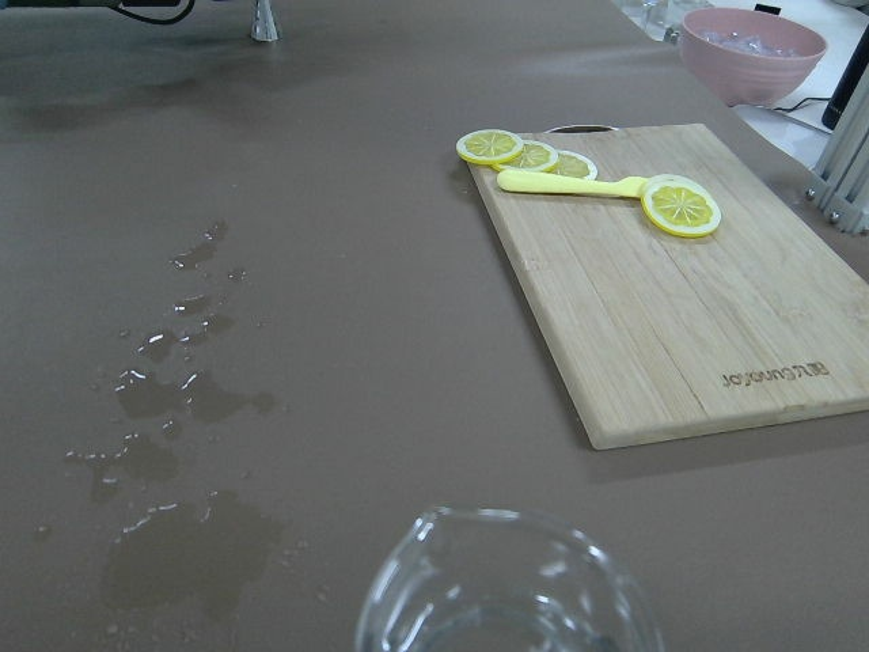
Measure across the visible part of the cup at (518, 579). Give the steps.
Physical span ≈ 12.1 cm
Opposite edges: (375, 579), (632, 579)
Span in pixels = 632 - 375 = 257 px
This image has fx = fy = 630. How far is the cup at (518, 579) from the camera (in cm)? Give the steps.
Distance from the camera = focal length · physical span / span in pixels = 630 · 12.1 / 257 = 29.7 cm
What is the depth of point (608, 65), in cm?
74.1
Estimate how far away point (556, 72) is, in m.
0.720
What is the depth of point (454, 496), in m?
0.324
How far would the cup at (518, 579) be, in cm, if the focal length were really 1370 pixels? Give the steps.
Distance from the camera = focal length · physical span / span in pixels = 1370 · 12.1 / 257 = 64.5 cm
